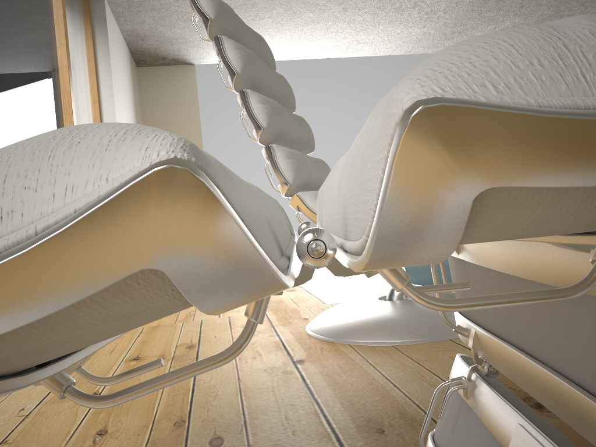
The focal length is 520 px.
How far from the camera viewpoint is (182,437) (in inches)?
32.2

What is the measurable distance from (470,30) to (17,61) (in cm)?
555

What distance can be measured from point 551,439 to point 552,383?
2.1 inches

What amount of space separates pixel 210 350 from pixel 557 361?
43.8 inches

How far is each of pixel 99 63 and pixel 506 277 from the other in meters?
4.76

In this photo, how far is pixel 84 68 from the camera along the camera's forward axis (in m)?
4.20

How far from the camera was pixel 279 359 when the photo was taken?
1212 mm

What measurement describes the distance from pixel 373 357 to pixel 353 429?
38cm

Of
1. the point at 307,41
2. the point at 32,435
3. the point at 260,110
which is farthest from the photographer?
the point at 307,41

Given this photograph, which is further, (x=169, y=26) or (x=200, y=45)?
(x=200, y=45)

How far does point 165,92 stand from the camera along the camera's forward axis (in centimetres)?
673

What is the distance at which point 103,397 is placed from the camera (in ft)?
0.73

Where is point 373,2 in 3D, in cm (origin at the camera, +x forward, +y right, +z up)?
(534, 78, 213)

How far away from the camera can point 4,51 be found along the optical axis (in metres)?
2.44

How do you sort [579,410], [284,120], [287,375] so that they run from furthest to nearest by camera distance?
[284,120] → [287,375] → [579,410]

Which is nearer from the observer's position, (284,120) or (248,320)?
(248,320)

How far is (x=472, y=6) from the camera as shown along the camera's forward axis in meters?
5.74

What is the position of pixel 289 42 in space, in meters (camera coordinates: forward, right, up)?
(6.30, -0.10, 2.02)

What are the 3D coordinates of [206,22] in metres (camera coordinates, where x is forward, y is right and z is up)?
(1.35, -0.24, 0.48)

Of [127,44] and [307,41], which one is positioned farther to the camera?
[307,41]

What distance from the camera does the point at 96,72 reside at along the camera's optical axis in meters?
4.57

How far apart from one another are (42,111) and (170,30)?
295cm

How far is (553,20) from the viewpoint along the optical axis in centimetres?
646
